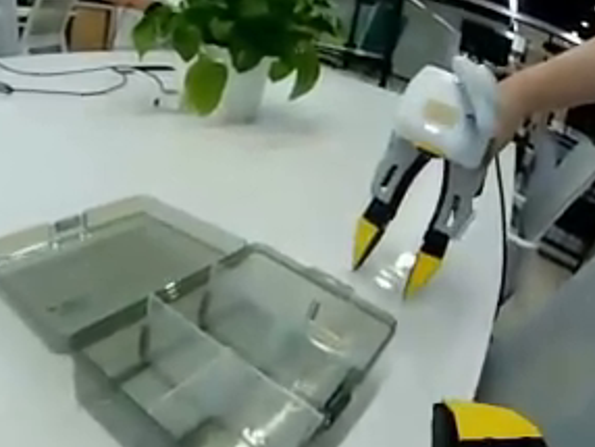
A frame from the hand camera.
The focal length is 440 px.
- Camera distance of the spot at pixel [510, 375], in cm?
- About 31.6 cm.
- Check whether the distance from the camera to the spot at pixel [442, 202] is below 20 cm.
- No
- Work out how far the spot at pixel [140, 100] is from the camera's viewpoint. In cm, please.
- Approximately 74.1 cm.
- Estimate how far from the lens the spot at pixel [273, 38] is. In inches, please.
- The camera is 26.0 in from the spot at pixel [273, 38].
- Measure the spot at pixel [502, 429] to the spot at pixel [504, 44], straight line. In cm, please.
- I get 544.4 cm.
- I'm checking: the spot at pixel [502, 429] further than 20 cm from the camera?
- No
